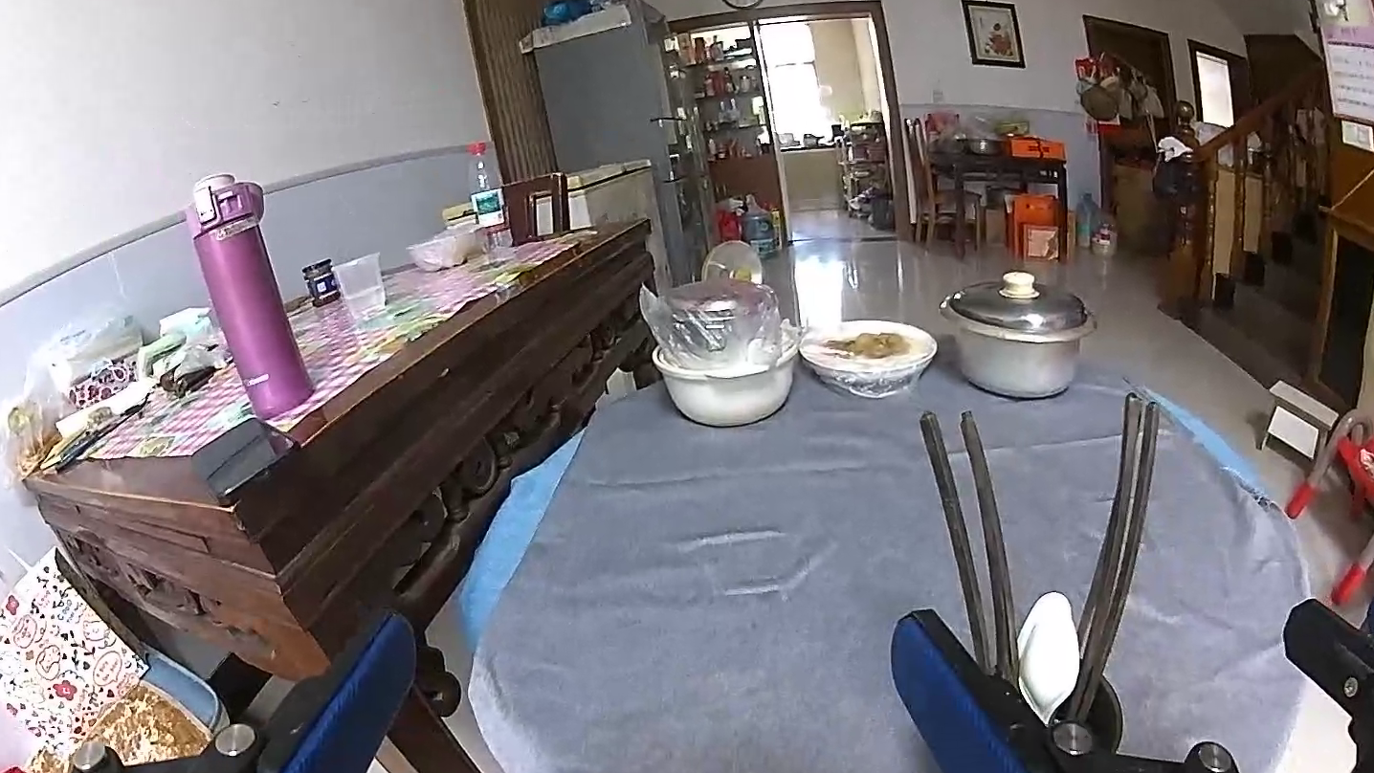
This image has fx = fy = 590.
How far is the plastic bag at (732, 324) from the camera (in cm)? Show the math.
True size ≈ 15.2 cm
Edge pixels: (651, 329), (781, 322)
Apparent size = √((781 - 651)² + (329 - 322)²) = 130 px
Distance = focal length · true size / apparent size = 590 · 15.2 / 130 = 69.0 cm
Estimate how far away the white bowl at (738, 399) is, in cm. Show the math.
True size ≈ 15.2 cm
Edge pixels: (666, 389), (792, 379)
Apparent size = √((792 - 666)² + (389 - 379)²) = 126 px
Distance = focal length · true size / apparent size = 590 · 15.2 / 126 = 71.2 cm
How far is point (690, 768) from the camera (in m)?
0.326
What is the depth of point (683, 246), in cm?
303.5
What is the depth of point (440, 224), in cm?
203.9
